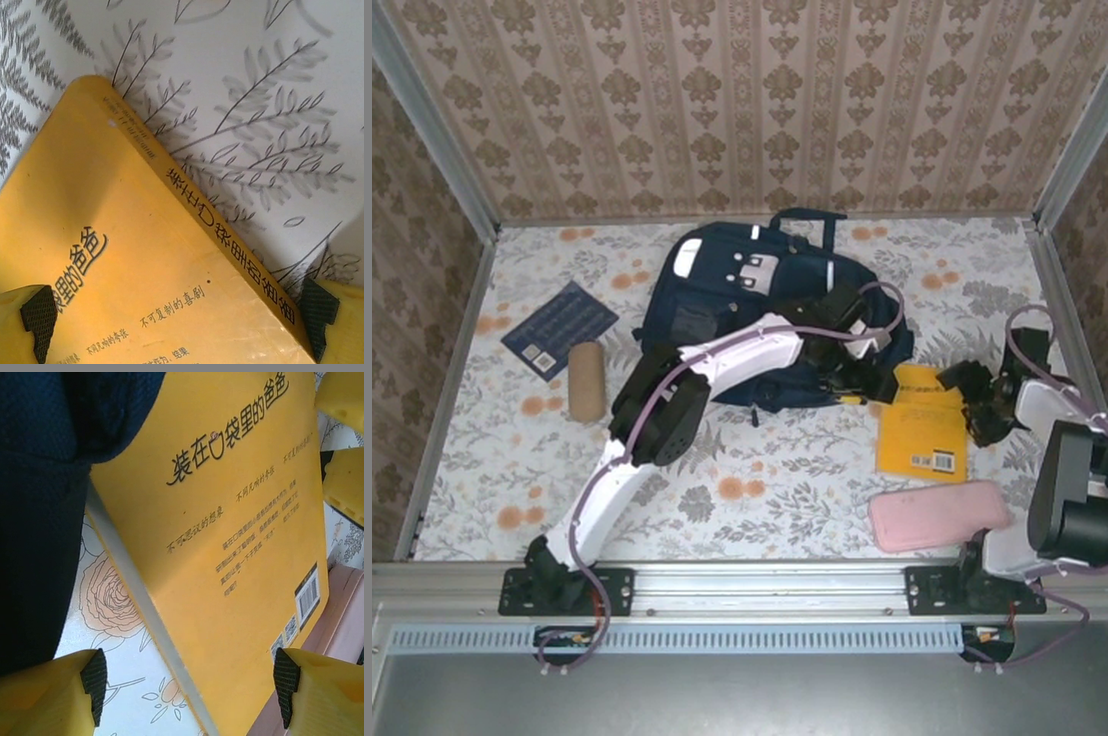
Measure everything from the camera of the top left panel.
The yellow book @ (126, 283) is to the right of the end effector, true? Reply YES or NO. NO
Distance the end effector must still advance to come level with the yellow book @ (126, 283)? 0.9 centimeters
